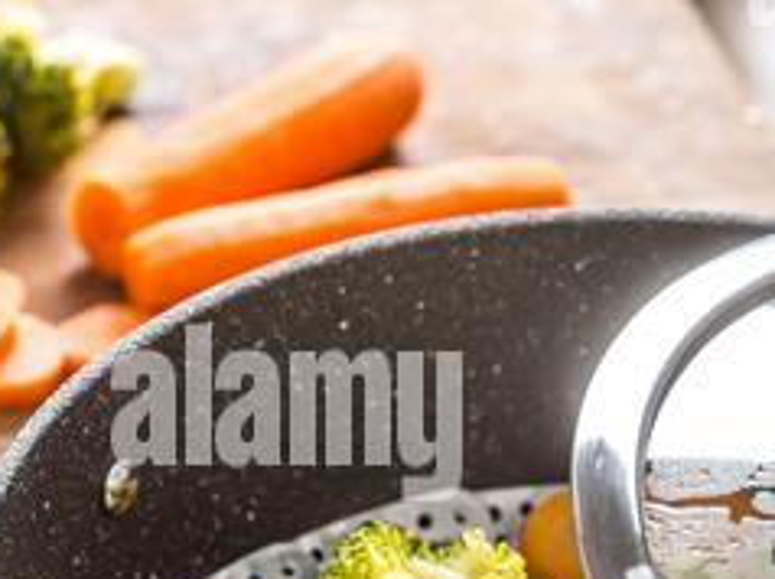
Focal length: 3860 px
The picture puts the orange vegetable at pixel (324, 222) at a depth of 44.5 inches.
